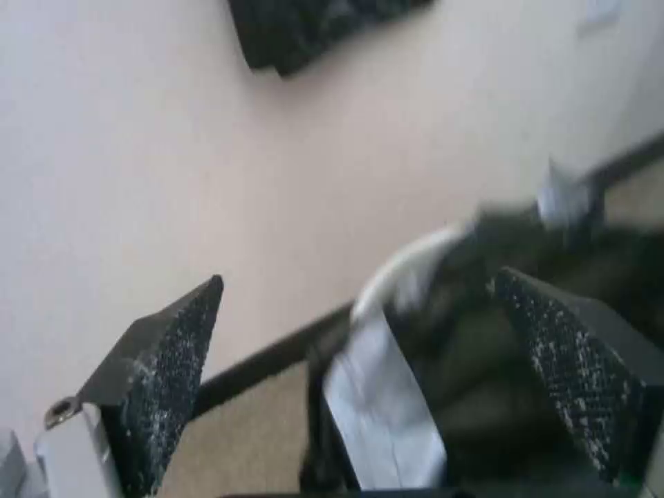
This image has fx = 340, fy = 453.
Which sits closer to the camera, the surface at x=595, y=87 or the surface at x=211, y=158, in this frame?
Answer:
In this photo, of the surface at x=595, y=87 and the surface at x=211, y=158, the one closer to the camera is the surface at x=211, y=158.
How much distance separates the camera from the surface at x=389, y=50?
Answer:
Looking through the camera, the surface at x=389, y=50 is about 494 mm away.
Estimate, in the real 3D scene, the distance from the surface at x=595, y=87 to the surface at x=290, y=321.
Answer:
The surface at x=595, y=87 and the surface at x=290, y=321 are 670 mm apart.
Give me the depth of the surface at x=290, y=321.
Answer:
The z-distance from the camera to the surface at x=290, y=321 is 633 mm.
